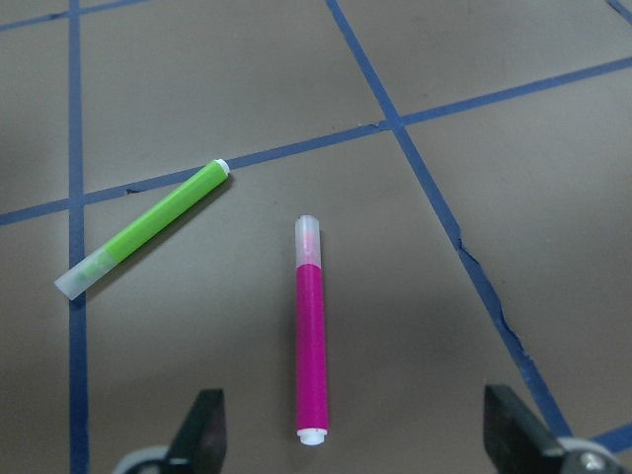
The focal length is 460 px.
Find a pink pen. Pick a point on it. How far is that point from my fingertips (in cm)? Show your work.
Where the fingertips would meet: pixel (351, 402), depth ~ 16.0 cm
Pink pen: pixel (312, 419), depth ~ 22.9 cm
Ahead = object depth - fingertip depth = 22.9 - 16.0 = 6.9 cm
Right of the fingertips ~ -1.5 cm
Down from the fingertips ~ 3.3 cm
Straight-line distance = sqrt(ahead**2 + right**2 + down**2) = sqrt(6.9**2 + (-1.5)**2 + 3.3**2) = 7.8 cm
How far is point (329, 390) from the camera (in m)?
0.25
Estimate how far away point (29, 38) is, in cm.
43.1
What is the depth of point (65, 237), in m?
0.31
